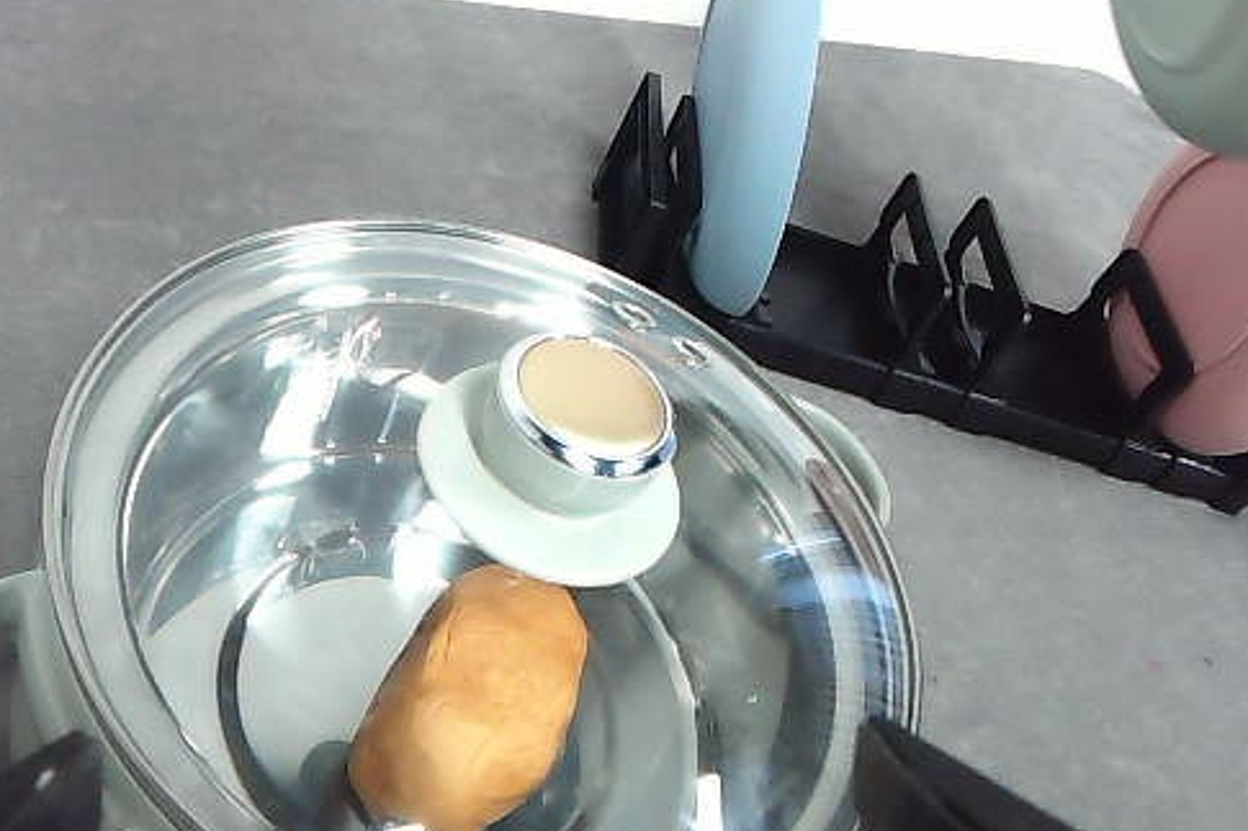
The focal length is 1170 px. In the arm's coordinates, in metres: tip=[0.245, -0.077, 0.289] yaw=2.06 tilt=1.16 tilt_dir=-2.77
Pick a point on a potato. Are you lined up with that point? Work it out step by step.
Potato: pixel (469, 703)
Spot straight below the gripper: below the image
Offset right in the image: about 0.039 m
Offset up in the image: about 0.118 m
Image right, in the arm's axes = (cos(yaw), sin(yaw)) = (cos(2.06), sin(2.06)) = (-0.470, 0.883)
Image up, in the arm's axes = (-sin(yaw), cos(yaw)) = (-0.883, -0.470)
Move = offset right * image right + offset up * image up = 0.039 * (-0.470, 0.883) + 0.118 * (-0.883, -0.470) = (-0.123, -0.021) m
Goal = tip + move = (0.245, -0.077) + (-0.123, -0.021) = (0.122, -0.098) m
Length of the move = sqrt((-0.123)^2 + (-0.021)^2) = 0.125 m
Lined up (within 0.02 m)? 0.125 >= 0.02, so no
